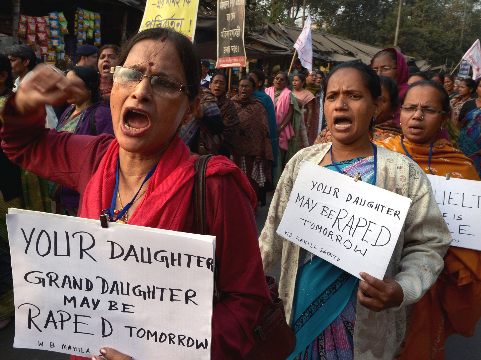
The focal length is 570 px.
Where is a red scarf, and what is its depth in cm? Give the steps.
Location: (159, 188)
Edges: (84, 196), (244, 175)
Apparent span = sqrt((244 - 84)^2 + (196 - 175)^2) = 161 px
Physical span ≈ 28.8 cm
Distance from the camera = focal length * physical span / apparent span = 570 * 28.8 / 161 = 102.0 cm
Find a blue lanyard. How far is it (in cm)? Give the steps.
Location: (115, 195)
Edges: (108, 218), (157, 163)
Apparent span = sqrt((157 - 108)^2 + (218 - 163)^2) = 74 px
Physical span ≈ 13.5 cm
Distance from the camera = focal length * physical span / apparent span = 570 * 13.5 / 74 = 104.0 cm
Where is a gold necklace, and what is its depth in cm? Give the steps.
Location: (122, 207)
Edges: (116, 215), (145, 188)
Apparent span = sqrt((145 - 116)^2 + (215 - 188)^2) = 40 px
Physical span ≈ 7.4 cm
Distance from the camera = focal length * physical span / apparent span = 570 * 7.4 / 40 = 105.5 cm
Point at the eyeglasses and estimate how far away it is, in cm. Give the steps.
Location: (155, 81)
Edges: (110, 72), (188, 93)
Apparent span = sqrt((188 - 110)^2 + (93 - 72)^2) = 81 px
Physical span ≈ 14.8 cm
Distance from the camera = focal length * physical span / apparent span = 570 * 14.8 / 81 = 104.1 cm
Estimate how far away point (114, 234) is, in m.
0.957
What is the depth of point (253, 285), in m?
1.017
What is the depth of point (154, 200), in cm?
99.6
